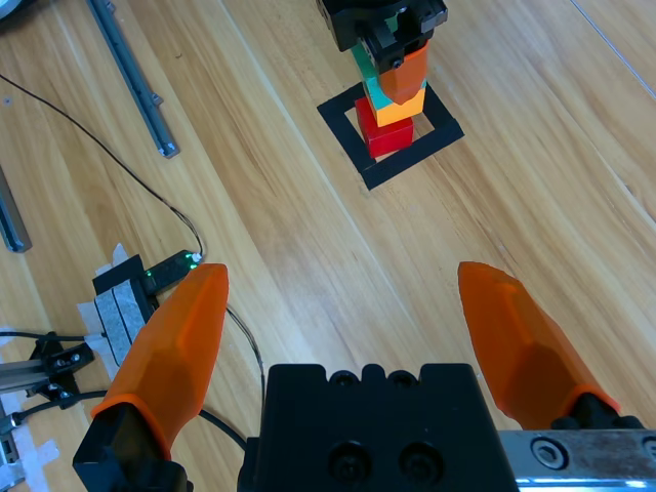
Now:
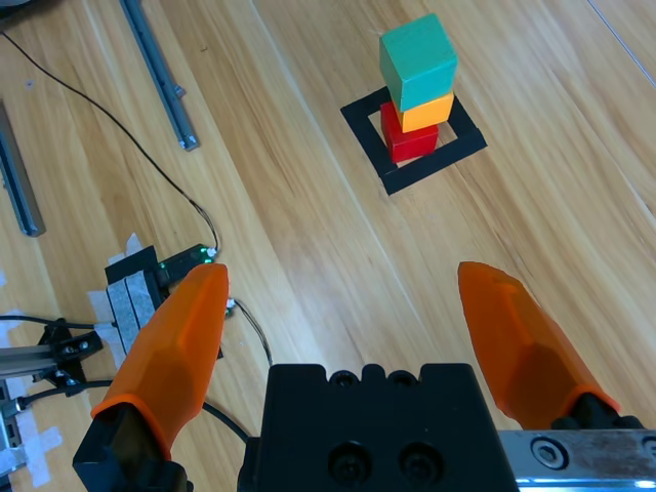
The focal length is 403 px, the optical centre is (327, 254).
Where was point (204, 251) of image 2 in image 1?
[189, 257]
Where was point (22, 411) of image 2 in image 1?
[17, 426]
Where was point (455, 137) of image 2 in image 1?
[432, 128]
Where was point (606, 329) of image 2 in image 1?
[592, 311]
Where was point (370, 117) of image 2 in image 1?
[346, 113]
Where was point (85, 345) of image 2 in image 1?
[77, 358]
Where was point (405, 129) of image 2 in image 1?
[381, 123]
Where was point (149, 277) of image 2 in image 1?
[135, 285]
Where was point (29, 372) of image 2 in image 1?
[22, 387]
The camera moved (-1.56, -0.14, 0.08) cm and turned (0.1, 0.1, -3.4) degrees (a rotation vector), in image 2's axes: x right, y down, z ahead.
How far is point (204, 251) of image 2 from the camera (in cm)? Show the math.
In image 1: (189, 257)
Lens distortion: small
Without the rotation = (189, 257) rotated by (-0.1, -0.1, 3.4) degrees = (188, 249)
Parallax in x = 188 - 204 = -16 px
Pixels from centre = 188 - 327 = -139 px
Depth = (focal length * move right - pixels from centre * move ahead) / parallax = (403 * (-1.56) - (-139) * 0.08) / (-16) = (-628.68 - (-11.12)) / (-16) = -617.56 / (-16) = 38.6 cm
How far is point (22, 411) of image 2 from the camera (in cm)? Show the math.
In image 1: (17, 426)
Lens distortion: small
Without the rotation = (17, 426) rotated by (-0.1, -0.1, 3.4) degrees = (6, 408)
Parallax in x = 6 - 22 = -16 px
Pixels from centre = 6 - 327 = -321 px
Depth = (focal length * move right - pixels from centre * move ahead) / parallax = (403 * (-1.56) - (-321) * 0.08) / (-16) = (-628.68 - (-25.68)) / (-16) = -603 / (-16) = 37.7 cm
